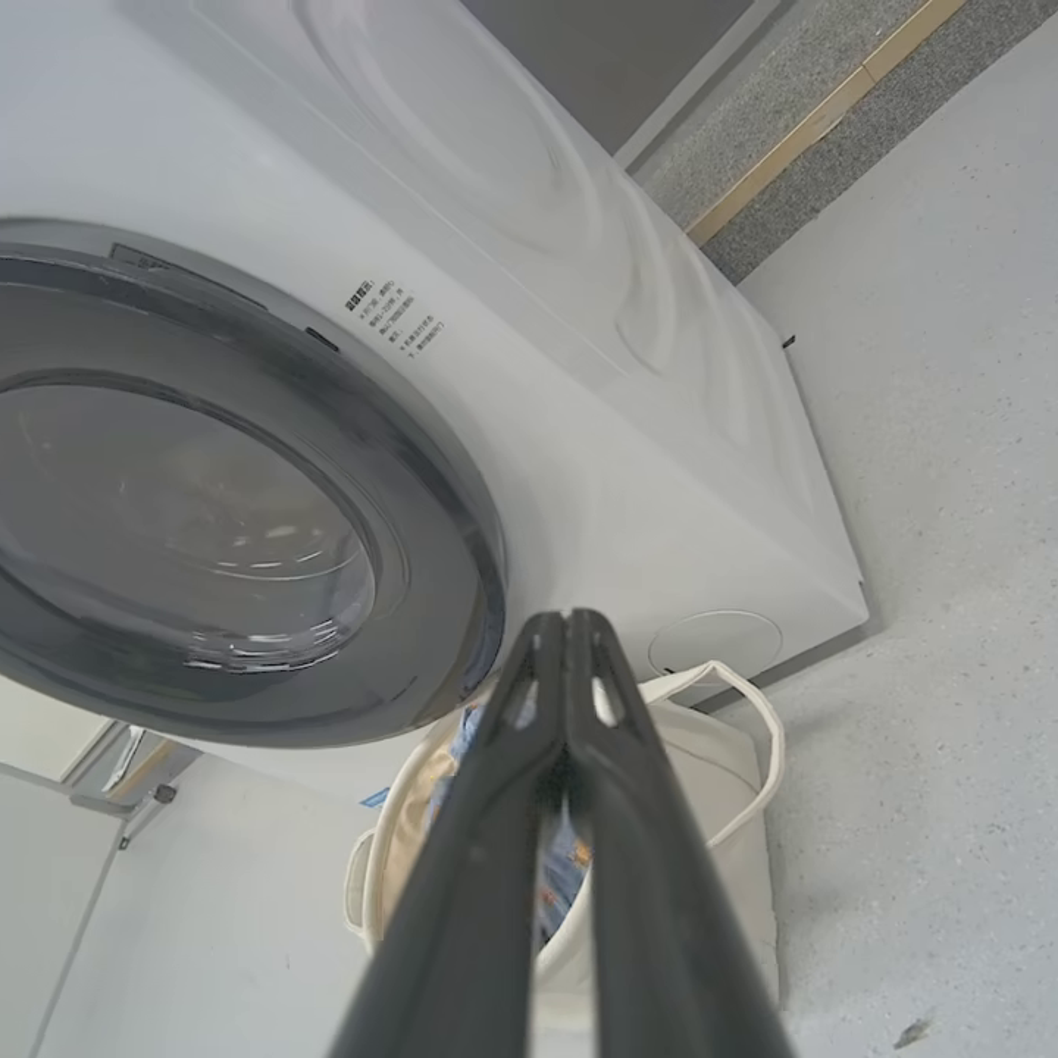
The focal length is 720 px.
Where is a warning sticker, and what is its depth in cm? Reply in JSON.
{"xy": [385, 306], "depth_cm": 39.2}
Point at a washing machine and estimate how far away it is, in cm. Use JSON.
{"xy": [249, 379], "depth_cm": 38.2}
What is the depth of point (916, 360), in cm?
71.9
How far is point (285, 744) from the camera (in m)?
0.66
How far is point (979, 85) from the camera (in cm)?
85.6
